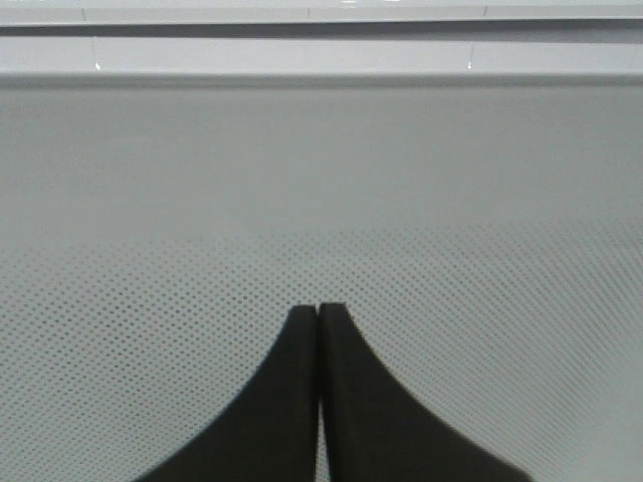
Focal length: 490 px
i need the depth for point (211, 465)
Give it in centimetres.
6.1

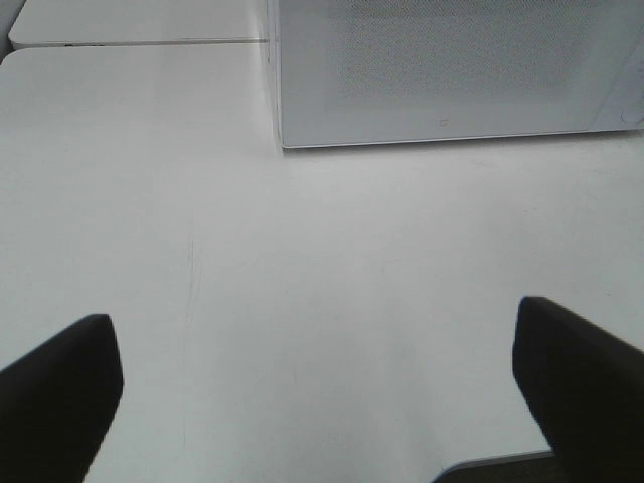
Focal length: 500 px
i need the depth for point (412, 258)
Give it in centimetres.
46.2

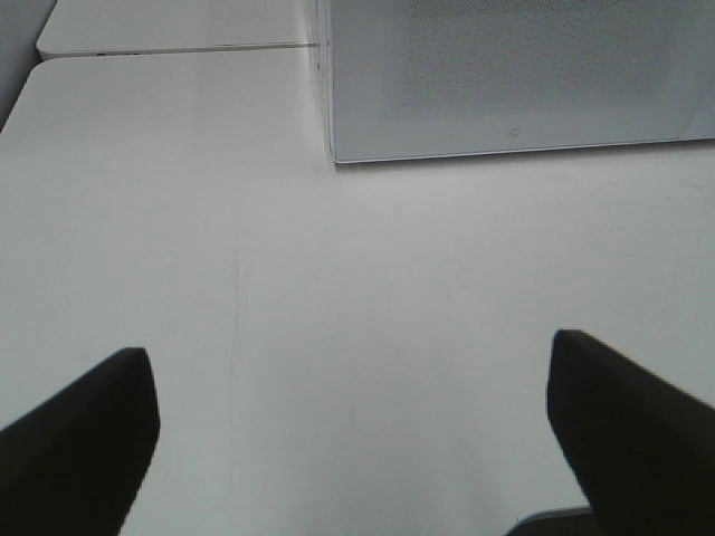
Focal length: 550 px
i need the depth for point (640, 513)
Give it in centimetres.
9.0

